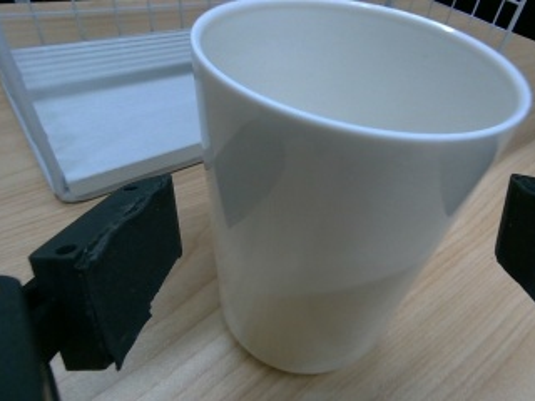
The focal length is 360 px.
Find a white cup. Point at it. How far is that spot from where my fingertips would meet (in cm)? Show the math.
Where the fingertips would meet: at (345, 207), depth ≈ 11.2 cm
White cup: at (363, 106), depth ≈ 12.6 cm
Ahead = object depth - fingertip depth = 12.6 - 11.2 = 1.4 cm
Right of the fingertips ≈ 0.8 cm
Down from the fingertips ≈ -3.5 cm
Distance = sqrt(ahead^2 + right^2 + down^2) = sqrt(1.4^2 + 0.8^2 + (-3.5)^2) = 3.9 cm
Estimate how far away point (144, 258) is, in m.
0.079
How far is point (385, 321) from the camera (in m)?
0.121
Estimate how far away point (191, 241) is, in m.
0.164
